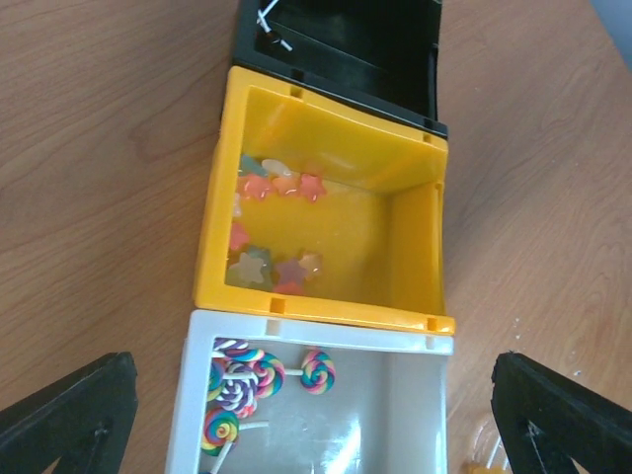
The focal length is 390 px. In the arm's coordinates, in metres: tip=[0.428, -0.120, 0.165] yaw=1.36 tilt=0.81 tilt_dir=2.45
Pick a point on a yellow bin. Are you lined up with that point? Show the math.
Yellow bin: at (373, 229)
Going straight down, the gripper lands at: (208, 359)
Gap right in the picture ≈ 0.123 m
Gap up in the picture ≈ 0.095 m
Picture right, in the arm's axes = (cos(yaw), sin(yaw)) = (cos(1.36), sin(1.36)) = (0.209, 0.978)
Picture up, in the arm's axes = (-sin(yaw), cos(yaw)) = (-0.978, 0.209)
Move = gap right × picture right + gap up × picture up = 0.123 × (0.209, 0.978) + 0.095 × (-0.978, 0.209) = (-0.067, 0.140) m
New position = tip + move = (0.428, -0.120) + (-0.067, 0.140) = (0.361, 0.020) m
Length of the move = √((-0.067)² + 0.140²) = 0.155 m
Lined up (within 0.02 m)? 0.155 ≥ 0.02, so no
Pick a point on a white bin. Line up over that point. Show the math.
White bin: at (378, 424)
Going straight down, the gripper lands at: (208, 359)
Gap right in the picture ≈ 0.123 m
Gap up in the picture ≈ -0.045 m
Picture right, in the arm's axes = (cos(yaw), sin(yaw)) = (cos(1.36), sin(1.36)) = (0.209, 0.978)
Picture up, in the arm's axes = (-sin(yaw), cos(yaw)) = (-0.978, 0.209)
Move = gap right × picture right + gap up × picture up = 0.123 × (0.209, 0.978) + (-0.045) × (-0.978, 0.209) = (0.070, 0.111) m
New position = tip + move = (0.428, -0.120) + (0.070, 0.111) = (0.498, -0.009) m
Length of the move = √(0.070² + 0.111²) = 0.131 m
Lined up already (within 0.02 m)? 0.131 ≥ 0.02, so no
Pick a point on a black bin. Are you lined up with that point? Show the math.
Black bin: at (365, 54)
Going straight down, the gripper lands at: (208, 359)
Gap right in the picture ≈ 0.117 m
Gap up in the picture ≈ 0.249 m
Picture right, in the arm's axes = (cos(yaw), sin(yaw)) = (cos(1.36), sin(1.36)) = (0.209, 0.978)
Picture up, in the arm's axes = (-sin(yaw), cos(yaw)) = (-0.978, 0.209)
Move = gap right × picture right + gap up × picture up = 0.117 × (0.209, 0.978) + 0.249 × (-0.978, 0.209) = (-0.219, 0.166) m
New position = tip + move = (0.428, -0.120) + (-0.219, 0.166) = (0.209, 0.046) m
Length of the move = √((-0.219)² + 0.166²) = 0.275 m
Lined up (within 0.02 m)? 0.275 ≥ 0.02, so no
